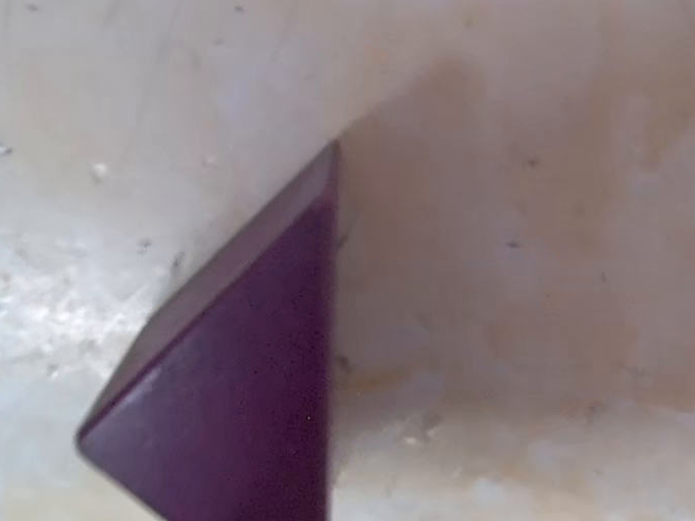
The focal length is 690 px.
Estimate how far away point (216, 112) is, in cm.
10.1
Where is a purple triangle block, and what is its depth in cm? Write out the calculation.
Location: (208, 416)
Edge pixels: (107, 384), (328, 390)
Size in the image = √((328 − 107)² + (390 − 384)²) = 221 px
Real size ≈ 2.6 cm
Distance from the camera = focal length × real size / size in the image = 690 × 2.6 / 221 = 8.1 cm
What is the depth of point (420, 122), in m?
0.106
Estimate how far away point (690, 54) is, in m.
0.109
